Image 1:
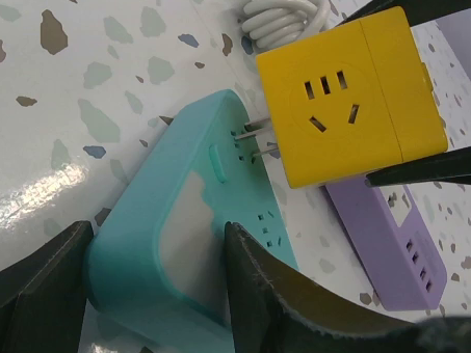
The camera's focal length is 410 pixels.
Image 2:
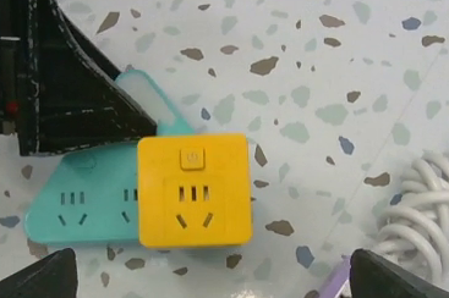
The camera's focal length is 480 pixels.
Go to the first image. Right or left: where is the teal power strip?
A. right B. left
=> B
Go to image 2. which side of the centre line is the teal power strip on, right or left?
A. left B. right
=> A
